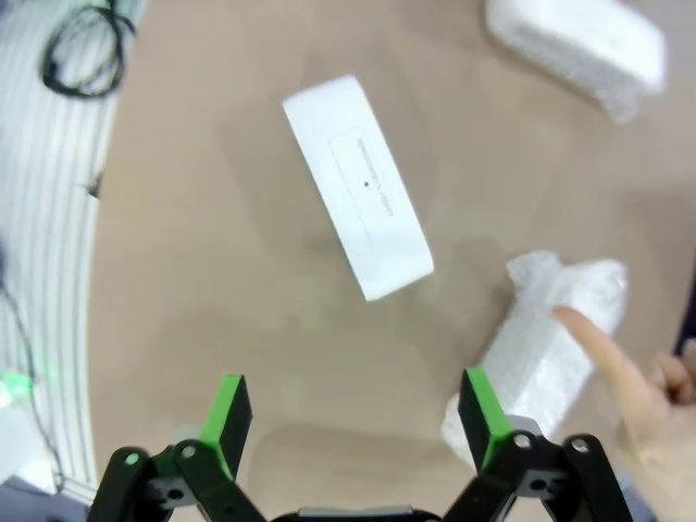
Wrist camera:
How far into the scene is pixel <266, 340>, counting from the camera?
Answer: The depth is 31.3 centimeters.
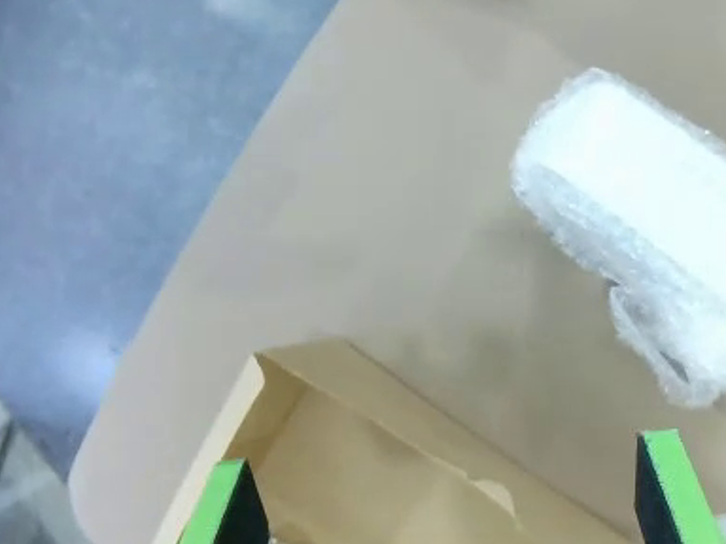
How far into the scene is pixel <40, 280>, counting from the camera?
Answer: The depth is 172.9 centimeters.
